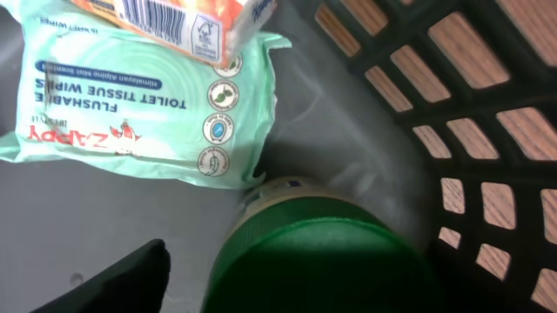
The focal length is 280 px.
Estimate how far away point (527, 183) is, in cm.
9.5
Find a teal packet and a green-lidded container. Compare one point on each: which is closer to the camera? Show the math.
Teal packet: pixel (132, 109), depth ~ 11.8 cm
Green-lidded container: pixel (312, 257), depth ~ 7.2 cm
Compare the depths: 7.2 < 11.8
Closer to the camera: green-lidded container
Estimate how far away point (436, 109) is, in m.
0.112
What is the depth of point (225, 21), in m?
0.097
